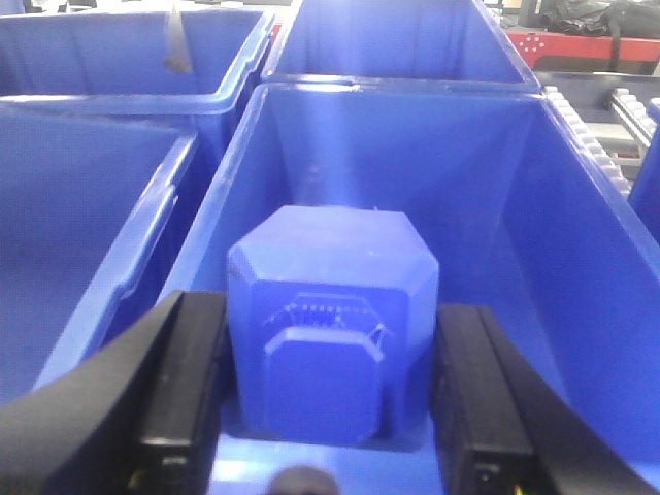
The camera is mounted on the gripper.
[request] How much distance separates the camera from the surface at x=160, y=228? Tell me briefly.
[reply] Roughly 15.2 in.
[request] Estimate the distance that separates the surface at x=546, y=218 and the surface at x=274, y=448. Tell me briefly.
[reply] They're about 15.4 in apart.
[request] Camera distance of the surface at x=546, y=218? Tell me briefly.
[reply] Roughly 20.3 in from the viewpoint.
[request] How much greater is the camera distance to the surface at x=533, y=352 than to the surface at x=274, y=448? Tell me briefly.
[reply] By about 10.2 in.
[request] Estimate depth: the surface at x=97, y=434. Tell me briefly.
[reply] 2.6 in from the camera.
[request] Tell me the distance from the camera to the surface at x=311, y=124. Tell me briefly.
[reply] It's roughly 23.6 in from the lens.
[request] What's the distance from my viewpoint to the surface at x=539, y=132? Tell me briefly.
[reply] Looks like 21.3 in.
